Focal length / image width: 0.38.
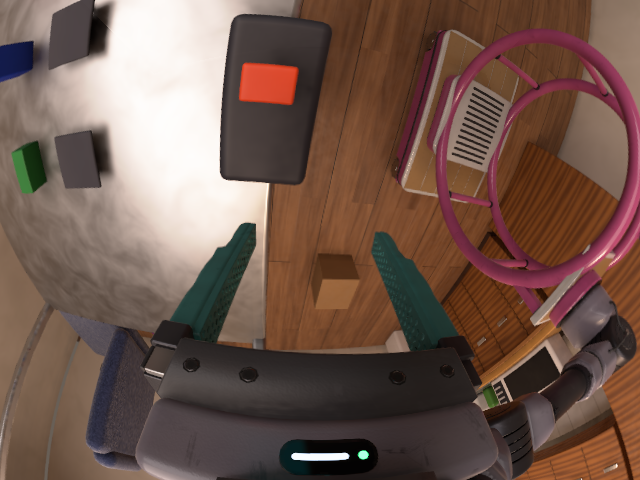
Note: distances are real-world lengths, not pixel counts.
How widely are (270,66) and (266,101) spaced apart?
20 millimetres

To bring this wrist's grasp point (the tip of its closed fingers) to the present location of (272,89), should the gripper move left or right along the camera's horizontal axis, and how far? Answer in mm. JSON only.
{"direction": "left", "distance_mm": 22}

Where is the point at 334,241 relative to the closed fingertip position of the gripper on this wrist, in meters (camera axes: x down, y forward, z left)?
(0.010, 1.303, -0.090)

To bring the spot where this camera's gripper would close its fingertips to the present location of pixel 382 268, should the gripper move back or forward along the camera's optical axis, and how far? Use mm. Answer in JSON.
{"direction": "back", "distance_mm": 24}

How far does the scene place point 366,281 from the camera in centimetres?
174.3

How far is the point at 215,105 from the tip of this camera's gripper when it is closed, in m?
0.137

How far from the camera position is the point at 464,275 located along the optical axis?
71.65 inches

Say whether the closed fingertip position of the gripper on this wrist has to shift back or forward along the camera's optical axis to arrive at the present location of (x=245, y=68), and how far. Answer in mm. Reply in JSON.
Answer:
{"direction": "back", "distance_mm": 67}

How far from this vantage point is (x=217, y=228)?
243 millimetres

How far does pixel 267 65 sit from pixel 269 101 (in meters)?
0.020

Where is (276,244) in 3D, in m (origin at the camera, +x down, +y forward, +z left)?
(0.026, 1.429, 0.255)

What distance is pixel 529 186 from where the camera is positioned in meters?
1.179

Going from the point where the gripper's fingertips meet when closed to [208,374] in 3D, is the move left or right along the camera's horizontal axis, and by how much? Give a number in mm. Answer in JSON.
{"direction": "left", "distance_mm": 24}

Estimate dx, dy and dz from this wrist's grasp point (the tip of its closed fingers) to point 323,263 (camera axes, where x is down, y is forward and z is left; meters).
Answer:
(0.140, 1.276, -0.024)

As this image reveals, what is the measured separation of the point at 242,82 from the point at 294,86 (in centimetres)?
2.8

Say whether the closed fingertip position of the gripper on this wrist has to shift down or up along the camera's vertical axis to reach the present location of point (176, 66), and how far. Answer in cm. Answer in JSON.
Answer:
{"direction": "up", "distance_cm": 13.9}

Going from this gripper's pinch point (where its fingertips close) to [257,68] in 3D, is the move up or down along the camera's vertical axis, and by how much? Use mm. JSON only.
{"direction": "up", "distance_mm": 87}

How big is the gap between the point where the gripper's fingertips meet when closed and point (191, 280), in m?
0.206

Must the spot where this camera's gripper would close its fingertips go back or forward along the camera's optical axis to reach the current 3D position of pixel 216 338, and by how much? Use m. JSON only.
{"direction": "back", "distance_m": 0.079}

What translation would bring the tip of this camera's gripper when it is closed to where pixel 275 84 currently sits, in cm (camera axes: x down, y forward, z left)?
(-8.0, -5.8, 2.0)
